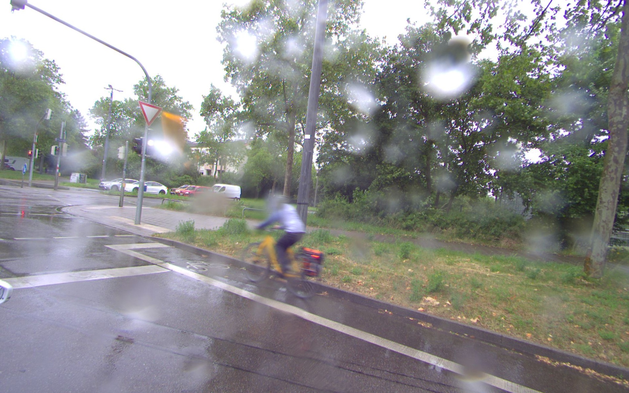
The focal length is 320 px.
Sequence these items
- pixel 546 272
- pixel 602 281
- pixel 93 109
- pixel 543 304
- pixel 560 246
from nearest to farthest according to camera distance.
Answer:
1. pixel 543 304
2. pixel 602 281
3. pixel 546 272
4. pixel 560 246
5. pixel 93 109

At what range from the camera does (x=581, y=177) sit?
39.6 feet

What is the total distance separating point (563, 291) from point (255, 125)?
1501 centimetres

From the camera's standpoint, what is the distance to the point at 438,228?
14.5 m

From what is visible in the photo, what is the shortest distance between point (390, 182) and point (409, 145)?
6.93ft

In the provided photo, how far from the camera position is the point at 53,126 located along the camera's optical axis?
137 ft

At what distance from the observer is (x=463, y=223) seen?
14.2 m

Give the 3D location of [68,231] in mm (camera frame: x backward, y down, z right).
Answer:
(-8445, 649, -6470)

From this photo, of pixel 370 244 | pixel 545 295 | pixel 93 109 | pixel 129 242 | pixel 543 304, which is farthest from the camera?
pixel 93 109

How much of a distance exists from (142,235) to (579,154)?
16109 millimetres

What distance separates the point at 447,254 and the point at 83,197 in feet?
68.5

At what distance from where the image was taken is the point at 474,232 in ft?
45.1

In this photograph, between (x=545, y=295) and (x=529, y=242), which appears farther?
(x=529, y=242)

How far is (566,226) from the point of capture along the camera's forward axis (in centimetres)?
1359

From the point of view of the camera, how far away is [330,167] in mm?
39568

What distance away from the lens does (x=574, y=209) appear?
12.4 metres

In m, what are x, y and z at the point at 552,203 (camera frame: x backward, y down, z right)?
(-12.69, -0.07, 9.31)

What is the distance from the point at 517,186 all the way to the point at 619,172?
8.68 meters

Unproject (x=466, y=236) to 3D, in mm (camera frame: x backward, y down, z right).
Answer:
(-13953, 1306, 6481)

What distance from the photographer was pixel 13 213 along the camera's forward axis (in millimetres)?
10384

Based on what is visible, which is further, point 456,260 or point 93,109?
point 93,109

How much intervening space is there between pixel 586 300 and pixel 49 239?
1075 centimetres
